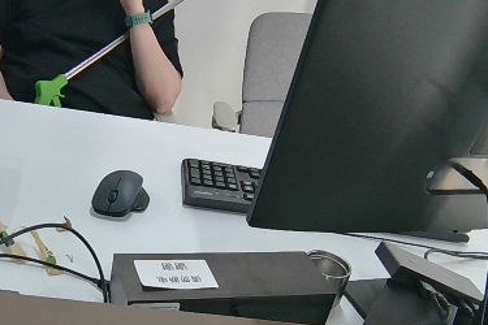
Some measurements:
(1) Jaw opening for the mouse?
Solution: 0.076 m
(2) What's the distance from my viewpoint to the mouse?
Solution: 0.822 m
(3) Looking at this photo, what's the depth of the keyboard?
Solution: 0.915 m
